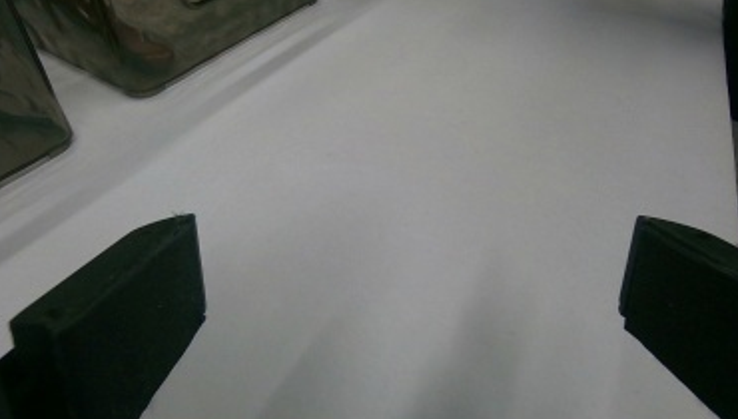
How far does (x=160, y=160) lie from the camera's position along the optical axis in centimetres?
17.9

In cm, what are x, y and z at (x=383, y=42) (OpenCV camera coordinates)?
(0.9, -10.1, 26.1)

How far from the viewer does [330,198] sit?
176 mm

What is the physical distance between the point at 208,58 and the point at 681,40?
13.08 inches

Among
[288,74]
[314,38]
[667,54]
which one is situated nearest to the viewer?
[288,74]

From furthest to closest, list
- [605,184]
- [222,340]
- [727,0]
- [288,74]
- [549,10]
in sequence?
[727,0], [549,10], [288,74], [605,184], [222,340]

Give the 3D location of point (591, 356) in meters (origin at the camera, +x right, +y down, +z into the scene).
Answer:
(0.074, 0.049, 0.144)

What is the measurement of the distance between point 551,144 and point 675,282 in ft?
0.502

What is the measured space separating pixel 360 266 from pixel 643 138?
176mm

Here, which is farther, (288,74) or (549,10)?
(549,10)

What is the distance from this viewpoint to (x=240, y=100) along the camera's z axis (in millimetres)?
210

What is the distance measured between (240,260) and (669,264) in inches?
4.93

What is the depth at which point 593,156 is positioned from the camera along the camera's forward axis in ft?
0.700

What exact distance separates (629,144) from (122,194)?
23.9 cm

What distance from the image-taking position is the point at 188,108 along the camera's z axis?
0.202 metres

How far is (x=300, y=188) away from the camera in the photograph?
6.99 inches

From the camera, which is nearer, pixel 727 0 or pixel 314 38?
pixel 314 38

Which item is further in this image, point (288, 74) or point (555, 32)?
point (555, 32)

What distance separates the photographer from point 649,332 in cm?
8.1

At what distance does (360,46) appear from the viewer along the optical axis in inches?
10.07

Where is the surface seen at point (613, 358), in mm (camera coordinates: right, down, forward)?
(82, 50, 145)

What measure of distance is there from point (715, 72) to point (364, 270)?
29.4cm

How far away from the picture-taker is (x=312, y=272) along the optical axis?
0.153m
